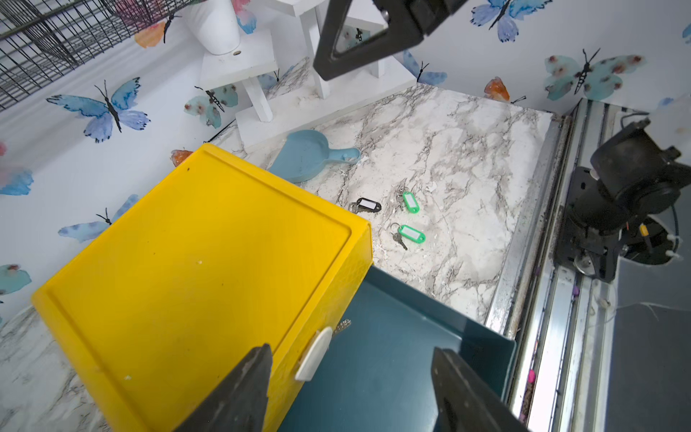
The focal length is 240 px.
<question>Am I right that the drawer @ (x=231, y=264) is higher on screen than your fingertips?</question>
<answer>yes</answer>
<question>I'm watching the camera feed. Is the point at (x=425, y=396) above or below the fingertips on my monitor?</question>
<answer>below</answer>
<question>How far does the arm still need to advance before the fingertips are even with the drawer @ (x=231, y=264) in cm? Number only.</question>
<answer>8.8</answer>
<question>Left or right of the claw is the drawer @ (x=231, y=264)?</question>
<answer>left</answer>
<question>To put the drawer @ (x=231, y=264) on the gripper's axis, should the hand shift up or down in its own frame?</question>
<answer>down</answer>
